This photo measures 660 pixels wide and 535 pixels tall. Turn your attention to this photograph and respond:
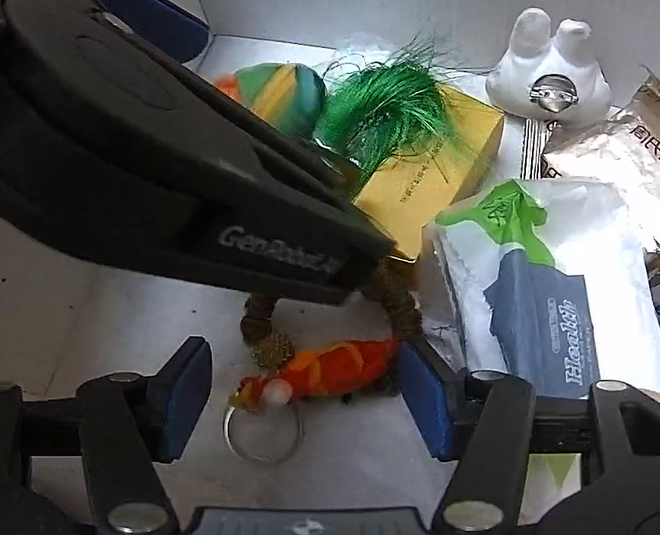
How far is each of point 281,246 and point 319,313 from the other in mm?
128

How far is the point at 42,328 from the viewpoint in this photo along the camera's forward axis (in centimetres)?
20.6

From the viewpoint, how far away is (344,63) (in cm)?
25.5

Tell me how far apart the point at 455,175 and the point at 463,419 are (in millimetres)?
117

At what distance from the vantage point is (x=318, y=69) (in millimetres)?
257

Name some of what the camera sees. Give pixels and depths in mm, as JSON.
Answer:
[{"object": "pouch", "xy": [280, 90], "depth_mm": 201}, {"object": "blurred red keychain", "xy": [335, 367], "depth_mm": 176}, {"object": "yellow box", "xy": [433, 162], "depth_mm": 198}]

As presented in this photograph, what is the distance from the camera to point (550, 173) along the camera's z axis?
18.6 centimetres

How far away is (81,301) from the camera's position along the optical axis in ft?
0.745

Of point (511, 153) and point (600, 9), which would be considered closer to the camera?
point (600, 9)

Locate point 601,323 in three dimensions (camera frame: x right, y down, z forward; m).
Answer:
(0.080, 0.018, 0.156)

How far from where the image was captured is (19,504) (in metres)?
0.055

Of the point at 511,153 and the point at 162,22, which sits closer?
the point at 162,22

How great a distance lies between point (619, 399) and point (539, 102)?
0.508ft

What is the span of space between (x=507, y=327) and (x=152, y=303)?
145 millimetres

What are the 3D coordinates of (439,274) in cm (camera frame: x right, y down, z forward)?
(3.6, 0.2, 18.4)

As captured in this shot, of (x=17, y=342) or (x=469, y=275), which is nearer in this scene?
(x=469, y=275)

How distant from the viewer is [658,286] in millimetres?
166

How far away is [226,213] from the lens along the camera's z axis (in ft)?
0.252
